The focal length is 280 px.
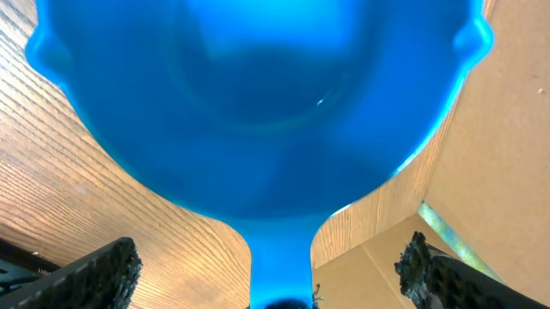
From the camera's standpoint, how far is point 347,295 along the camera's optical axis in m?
0.784

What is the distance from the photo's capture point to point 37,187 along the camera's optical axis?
1.023ft

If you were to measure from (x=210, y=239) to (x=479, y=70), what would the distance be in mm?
567

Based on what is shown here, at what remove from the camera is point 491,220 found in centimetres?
62.1

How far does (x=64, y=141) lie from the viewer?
29.1 centimetres

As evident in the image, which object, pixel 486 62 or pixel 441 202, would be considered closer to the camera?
pixel 486 62

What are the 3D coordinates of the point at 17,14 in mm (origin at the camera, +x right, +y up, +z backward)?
(-196, 107, -215)

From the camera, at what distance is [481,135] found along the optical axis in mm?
548

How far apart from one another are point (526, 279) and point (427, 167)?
30.8 centimetres

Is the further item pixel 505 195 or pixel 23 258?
pixel 505 195

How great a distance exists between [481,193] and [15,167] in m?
0.796

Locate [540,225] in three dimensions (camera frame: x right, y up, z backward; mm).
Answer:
(491, -131, -514)

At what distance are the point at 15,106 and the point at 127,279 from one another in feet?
0.855

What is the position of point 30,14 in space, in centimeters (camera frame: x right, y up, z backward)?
(-18.9, 10.8, -21.7)

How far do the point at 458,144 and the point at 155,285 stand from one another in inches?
27.32

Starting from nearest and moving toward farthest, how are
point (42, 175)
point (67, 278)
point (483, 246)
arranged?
point (67, 278) → point (42, 175) → point (483, 246)

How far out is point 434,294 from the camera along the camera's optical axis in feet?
0.271

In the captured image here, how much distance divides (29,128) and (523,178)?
28.75 inches

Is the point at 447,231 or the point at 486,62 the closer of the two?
the point at 486,62

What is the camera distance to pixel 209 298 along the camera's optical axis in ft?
2.200

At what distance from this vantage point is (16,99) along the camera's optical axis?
0.249 m

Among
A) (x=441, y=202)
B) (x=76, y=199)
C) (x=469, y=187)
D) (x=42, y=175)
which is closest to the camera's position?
(x=42, y=175)

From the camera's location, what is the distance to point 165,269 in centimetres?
51.9
